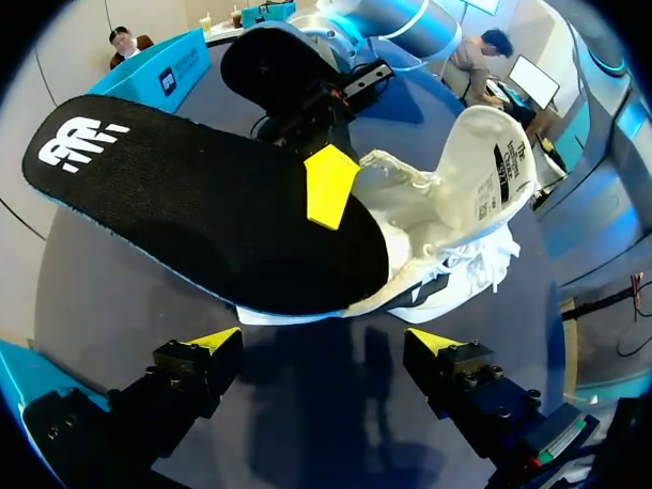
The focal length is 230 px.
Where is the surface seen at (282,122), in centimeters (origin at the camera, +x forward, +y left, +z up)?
(15.6, 3.4, 9.6)

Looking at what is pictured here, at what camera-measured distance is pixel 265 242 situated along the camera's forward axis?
9.0 cm

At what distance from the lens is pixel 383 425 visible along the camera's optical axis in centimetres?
15.0

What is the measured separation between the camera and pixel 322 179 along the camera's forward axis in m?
0.108

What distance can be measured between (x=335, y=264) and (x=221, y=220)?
2.35 inches

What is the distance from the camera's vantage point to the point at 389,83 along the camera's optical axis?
39.3 centimetres

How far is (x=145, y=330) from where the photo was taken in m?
0.167

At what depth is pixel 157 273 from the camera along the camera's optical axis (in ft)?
0.634

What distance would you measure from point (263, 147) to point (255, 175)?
0.017 meters

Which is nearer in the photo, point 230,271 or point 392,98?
point 230,271

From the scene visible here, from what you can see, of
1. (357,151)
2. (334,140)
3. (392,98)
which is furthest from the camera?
(392,98)

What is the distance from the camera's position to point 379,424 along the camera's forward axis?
0.151m

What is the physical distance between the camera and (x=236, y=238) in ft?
0.266

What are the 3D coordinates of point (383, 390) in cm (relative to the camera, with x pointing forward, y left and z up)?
(16.6, -5.1, -12.9)

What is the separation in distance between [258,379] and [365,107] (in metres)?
0.236

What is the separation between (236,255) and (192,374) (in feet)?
0.152

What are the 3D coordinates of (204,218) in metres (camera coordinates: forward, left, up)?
(0.073, 0.044, 0.010)

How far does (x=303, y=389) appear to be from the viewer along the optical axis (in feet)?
0.535

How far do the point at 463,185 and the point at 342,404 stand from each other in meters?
0.192

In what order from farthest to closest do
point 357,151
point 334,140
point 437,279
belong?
1. point 357,151
2. point 437,279
3. point 334,140

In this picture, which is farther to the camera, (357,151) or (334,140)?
(357,151)

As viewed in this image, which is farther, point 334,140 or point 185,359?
point 334,140

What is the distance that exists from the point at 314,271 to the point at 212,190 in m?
0.058
